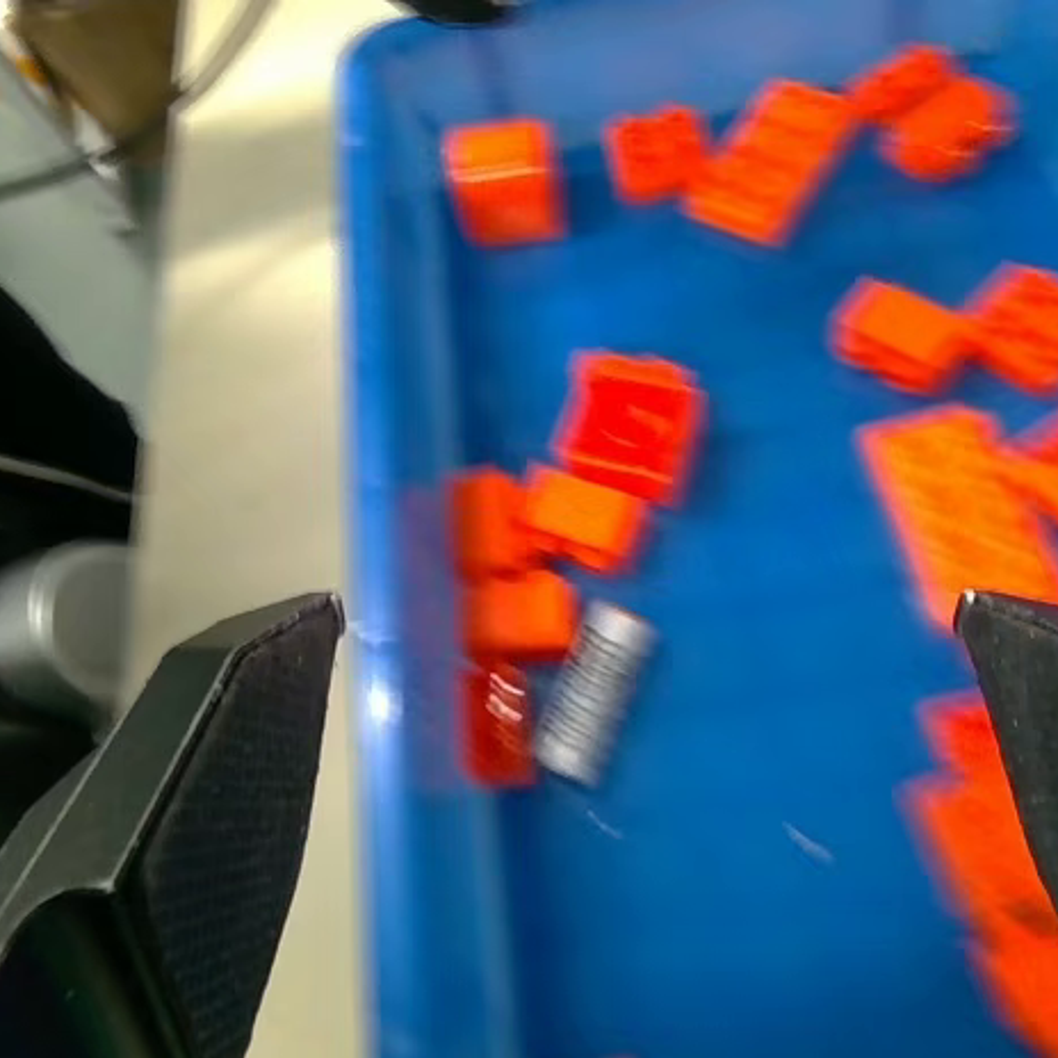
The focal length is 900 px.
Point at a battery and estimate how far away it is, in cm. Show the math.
Location: (575, 730)
Endpoints: (560, 773), (625, 612)
Size in pixels = sqrt((625 - 560)**2 + (773 - 612)**2) = 174 px
Physical size ~ 4.5 cm
Depth = focal length * physical size / size in pixels = 900 * 4.5 / 174 = 23.3 cm
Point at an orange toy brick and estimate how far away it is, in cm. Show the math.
Location: (505, 176)
Endpoints: (495, 121), (514, 243)
Size in pixels = sqrt((514 - 495)**2 + (243 - 121)**2) = 123 px
Physical size ~ 3.9 cm
Depth = focal length * physical size / size in pixels = 900 * 3.9 / 123 = 28.5 cm
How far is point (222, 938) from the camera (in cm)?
6.8
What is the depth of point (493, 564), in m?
0.249
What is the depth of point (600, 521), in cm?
24.7
